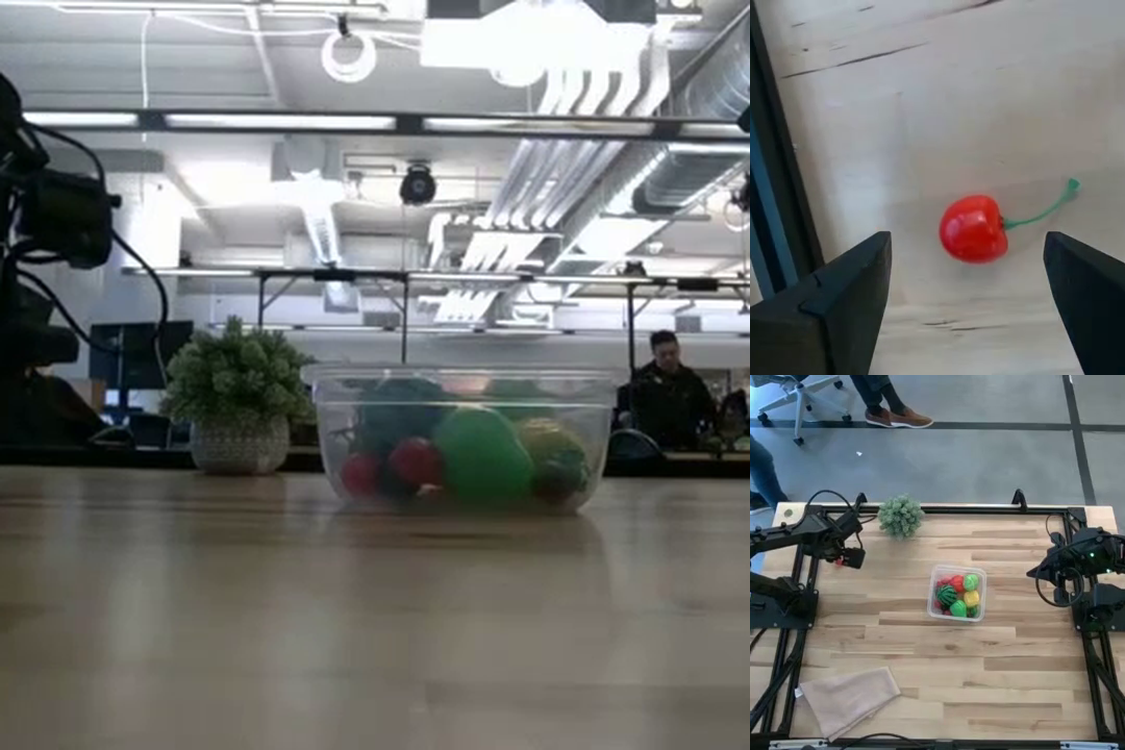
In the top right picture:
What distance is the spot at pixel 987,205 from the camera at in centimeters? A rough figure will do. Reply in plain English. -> Roughly 13 centimeters.
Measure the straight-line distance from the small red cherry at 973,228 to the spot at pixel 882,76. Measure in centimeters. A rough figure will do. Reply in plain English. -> Roughly 7 centimeters.
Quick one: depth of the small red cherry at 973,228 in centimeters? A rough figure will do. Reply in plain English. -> Close to 13 centimeters.
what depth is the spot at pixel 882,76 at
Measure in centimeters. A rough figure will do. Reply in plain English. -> Roughly 14 centimeters.
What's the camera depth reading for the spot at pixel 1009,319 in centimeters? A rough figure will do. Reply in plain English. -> 15 centimeters from the camera.
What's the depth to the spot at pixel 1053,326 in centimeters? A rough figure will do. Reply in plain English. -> The camera is 14 centimeters from the spot at pixel 1053,326.
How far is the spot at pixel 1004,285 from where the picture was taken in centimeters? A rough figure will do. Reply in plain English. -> Roughly 14 centimeters.
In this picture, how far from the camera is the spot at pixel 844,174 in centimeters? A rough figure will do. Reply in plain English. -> 15 centimeters from the camera.
